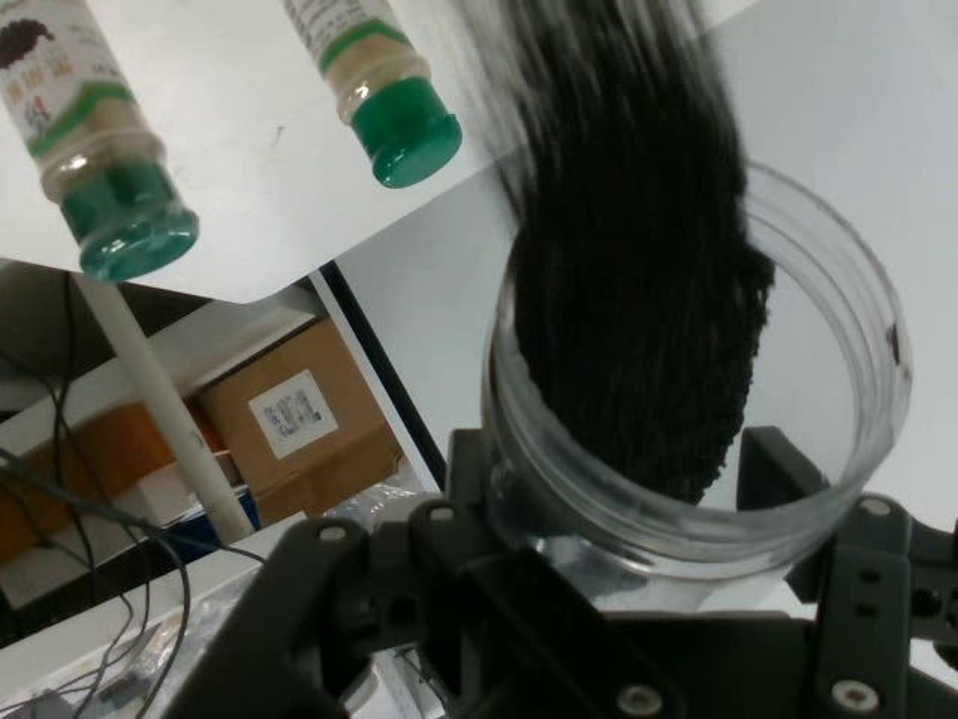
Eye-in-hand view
[request] Along the camera's left-right direction, which way would the jar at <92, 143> have to move to get farther from the green cap at <404, 126>: left or right?
[reply] left
[request] If the picture stays fixed, which way must the frame move to put the jar in the centre, right or left?
[reply] left
